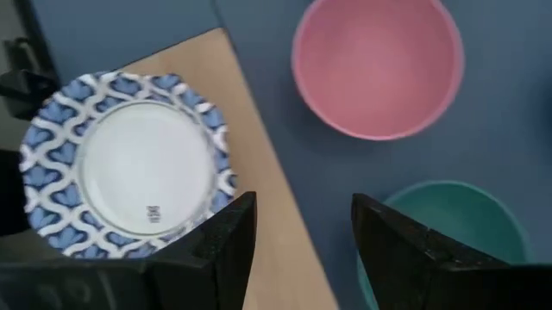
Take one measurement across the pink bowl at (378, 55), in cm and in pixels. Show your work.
Physical size ≈ 15.5 cm
Edges: (293, 70), (462, 70)
Size in pixels = 462 - 293 = 169 px
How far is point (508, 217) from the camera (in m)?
0.25
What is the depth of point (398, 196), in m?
0.27
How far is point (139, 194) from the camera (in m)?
0.24
